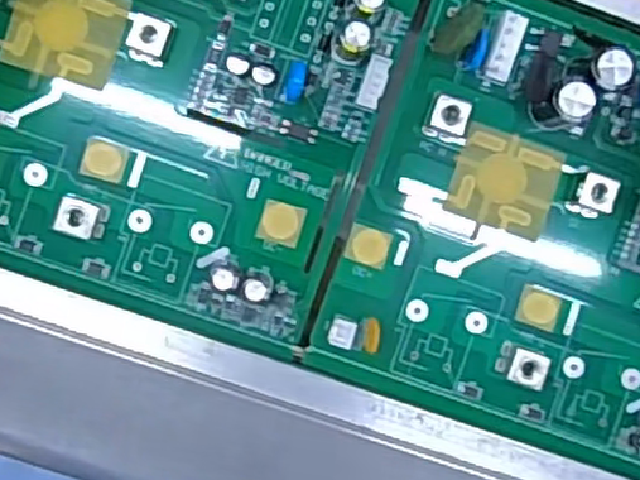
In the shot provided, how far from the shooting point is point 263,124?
0.783 feet

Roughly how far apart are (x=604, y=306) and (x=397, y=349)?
0.063 m

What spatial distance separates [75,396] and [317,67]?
11.3 centimetres

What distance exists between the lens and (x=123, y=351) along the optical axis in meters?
0.233

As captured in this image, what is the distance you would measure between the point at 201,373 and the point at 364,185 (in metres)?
0.070

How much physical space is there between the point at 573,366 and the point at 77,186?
153mm

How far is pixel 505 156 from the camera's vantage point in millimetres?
244

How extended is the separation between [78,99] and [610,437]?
0.603 ft

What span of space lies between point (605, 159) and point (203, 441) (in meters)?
0.140

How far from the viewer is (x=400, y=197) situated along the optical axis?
0.243 m

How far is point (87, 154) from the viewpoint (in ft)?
0.775

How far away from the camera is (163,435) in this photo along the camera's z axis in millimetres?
233

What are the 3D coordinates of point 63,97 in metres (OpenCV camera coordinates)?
(-0.073, -0.041, 0.236)

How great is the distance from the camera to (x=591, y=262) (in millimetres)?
247

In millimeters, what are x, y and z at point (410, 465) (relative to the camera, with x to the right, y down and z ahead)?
(25, 63, 241)

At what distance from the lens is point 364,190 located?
0.243m

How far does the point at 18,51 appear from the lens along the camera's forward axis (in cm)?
23.4

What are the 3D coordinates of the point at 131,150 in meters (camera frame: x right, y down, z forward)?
(-0.054, -0.026, 0.238)
